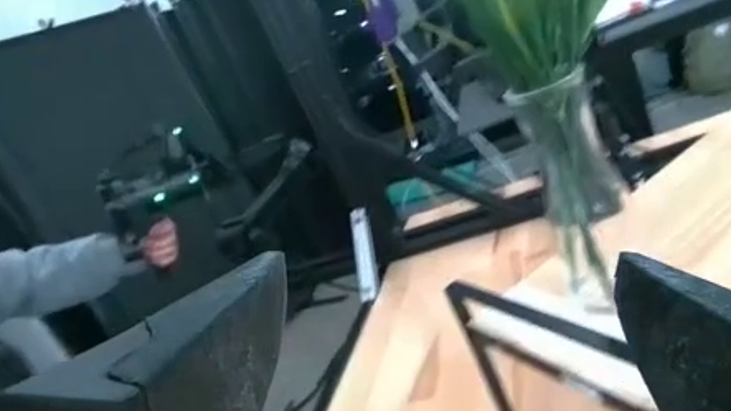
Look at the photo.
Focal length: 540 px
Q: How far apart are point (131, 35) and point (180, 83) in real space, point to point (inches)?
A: 13 inches
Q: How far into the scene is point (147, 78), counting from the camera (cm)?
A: 285 centimeters
